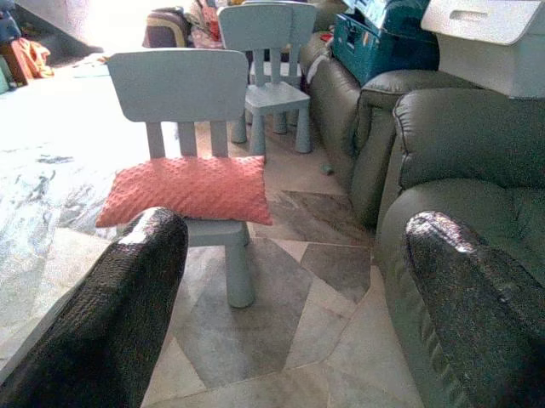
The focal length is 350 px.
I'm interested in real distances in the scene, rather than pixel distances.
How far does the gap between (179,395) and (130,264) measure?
92.3 cm

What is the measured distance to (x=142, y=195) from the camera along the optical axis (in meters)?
0.875

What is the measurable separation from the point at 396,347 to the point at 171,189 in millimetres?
741

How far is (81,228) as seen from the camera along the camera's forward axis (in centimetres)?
132.4

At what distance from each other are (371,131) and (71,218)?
118.2 cm

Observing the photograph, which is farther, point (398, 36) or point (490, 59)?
point (398, 36)

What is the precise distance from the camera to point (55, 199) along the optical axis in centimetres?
147.0

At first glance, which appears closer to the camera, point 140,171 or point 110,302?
point 110,302

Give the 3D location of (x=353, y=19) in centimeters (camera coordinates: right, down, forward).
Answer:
(30.6, -71.9, 134.6)

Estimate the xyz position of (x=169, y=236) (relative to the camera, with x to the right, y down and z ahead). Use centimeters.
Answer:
(-2.7, 0.8, 8.7)

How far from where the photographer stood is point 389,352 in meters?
0.941

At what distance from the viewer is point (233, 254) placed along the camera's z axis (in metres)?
0.932

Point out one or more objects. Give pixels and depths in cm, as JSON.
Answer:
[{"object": "pillow", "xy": [188, 188], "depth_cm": 88.4}]

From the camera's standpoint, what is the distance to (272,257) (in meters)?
1.215

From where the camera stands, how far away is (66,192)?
1.504 metres

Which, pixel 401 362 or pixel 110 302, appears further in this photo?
pixel 401 362

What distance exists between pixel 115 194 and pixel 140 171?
94mm

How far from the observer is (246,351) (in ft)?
3.070
